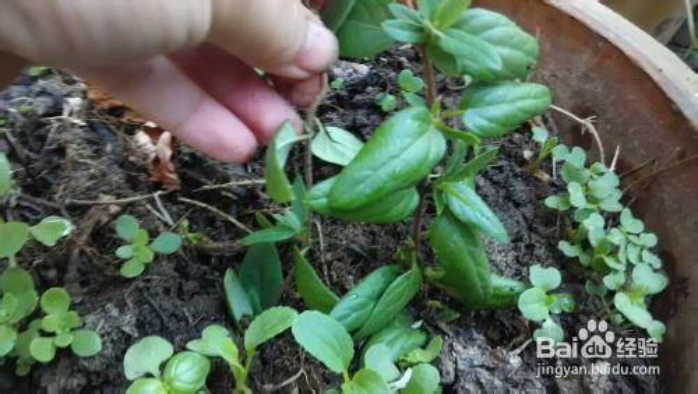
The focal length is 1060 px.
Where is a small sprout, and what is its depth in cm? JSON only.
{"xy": [141, 246], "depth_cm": 30.8}
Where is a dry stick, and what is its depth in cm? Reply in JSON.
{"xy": [217, 213], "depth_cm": 32.9}
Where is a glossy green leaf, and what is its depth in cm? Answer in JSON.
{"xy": [390, 159], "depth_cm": 26.8}
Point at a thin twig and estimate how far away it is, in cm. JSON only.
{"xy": [115, 201], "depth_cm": 32.7}
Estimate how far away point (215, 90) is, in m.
0.314
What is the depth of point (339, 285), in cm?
31.7
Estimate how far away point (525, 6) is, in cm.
36.2
